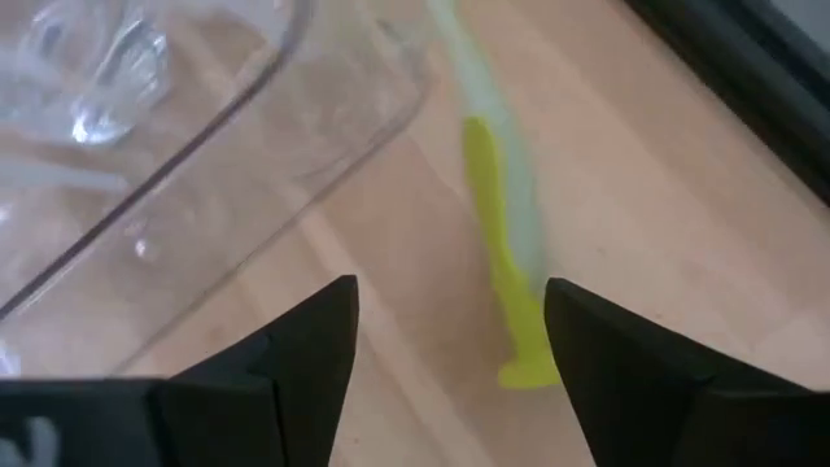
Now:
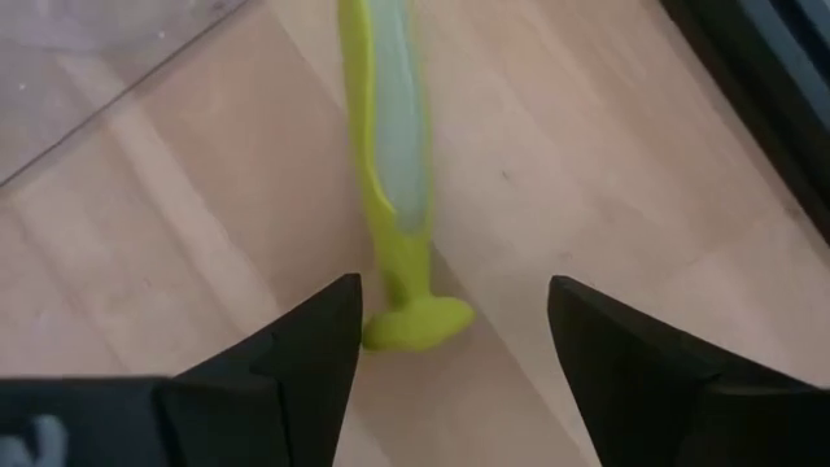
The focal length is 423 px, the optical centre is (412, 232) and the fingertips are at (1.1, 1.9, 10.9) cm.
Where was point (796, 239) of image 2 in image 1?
out of view
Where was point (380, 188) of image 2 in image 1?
[511, 259]
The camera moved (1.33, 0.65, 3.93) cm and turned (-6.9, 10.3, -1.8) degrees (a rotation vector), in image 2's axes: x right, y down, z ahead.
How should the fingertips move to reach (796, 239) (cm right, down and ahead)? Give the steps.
In image 1: out of view, so can't triangulate
Depth by eye ≈ 13.5 cm
Right of the camera = (x − centre x) × depth ÷ focal length = (796 − 412) × 13.5 ÷ 423 = 12.3 cm
Down from the camera = (y − centre y) × depth ÷ focal length = (239 − 232) × 13.5 ÷ 423 = 0.2 cm
Offset = (right, down, depth) − fingertips = (12.3, 0.2, 13.5) − (1.1, 1.9, 10.9) = (11.2, -1.7, 2.6) cm
Would closing now pinch that exact spot? no
